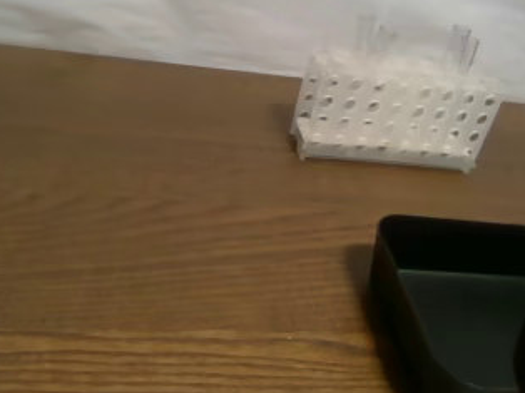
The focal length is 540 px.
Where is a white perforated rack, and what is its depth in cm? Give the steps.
Location: (398, 111)
Endpoints: (298, 102), (493, 118)
Apparent size = sqrt((493 - 298)^2 + (118 - 102)^2) = 196 px
Actual size: about 18.6 cm
Distance = focal length * actual size / apparent size = 540 * 18.6 / 196 = 51.2 cm
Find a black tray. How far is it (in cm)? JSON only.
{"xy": [465, 273], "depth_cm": 40.9}
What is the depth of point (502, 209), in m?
0.493
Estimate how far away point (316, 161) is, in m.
0.505
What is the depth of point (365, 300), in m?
0.360
